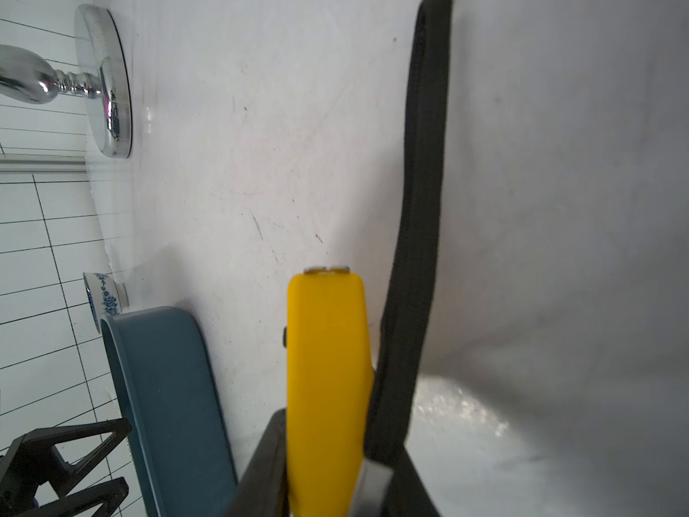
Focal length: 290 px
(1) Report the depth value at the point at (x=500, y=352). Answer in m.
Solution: 0.086 m
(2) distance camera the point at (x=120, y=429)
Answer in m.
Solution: 0.275 m
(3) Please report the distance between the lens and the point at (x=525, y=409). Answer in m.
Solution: 0.085 m
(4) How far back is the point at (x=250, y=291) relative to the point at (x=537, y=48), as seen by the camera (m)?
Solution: 0.118 m
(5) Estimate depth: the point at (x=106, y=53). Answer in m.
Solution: 0.276 m
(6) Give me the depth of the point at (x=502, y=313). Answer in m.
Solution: 0.084 m
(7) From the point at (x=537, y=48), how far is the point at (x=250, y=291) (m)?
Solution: 0.171 m
